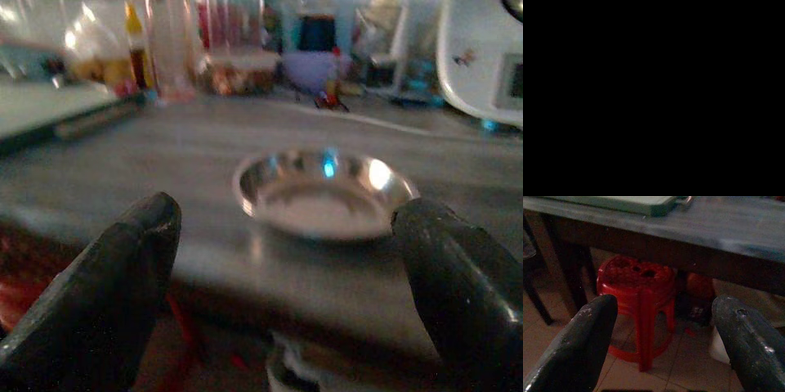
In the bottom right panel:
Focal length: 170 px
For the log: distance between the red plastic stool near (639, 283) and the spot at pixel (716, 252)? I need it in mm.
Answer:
310
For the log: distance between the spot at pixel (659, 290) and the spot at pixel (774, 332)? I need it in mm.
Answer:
498
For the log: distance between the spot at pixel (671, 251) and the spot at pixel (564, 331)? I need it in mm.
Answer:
270
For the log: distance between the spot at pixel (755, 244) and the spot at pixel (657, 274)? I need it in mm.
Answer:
363
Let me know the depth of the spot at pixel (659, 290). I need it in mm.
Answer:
559
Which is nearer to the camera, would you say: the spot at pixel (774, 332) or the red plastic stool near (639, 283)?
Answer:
spot at pixel (774, 332)
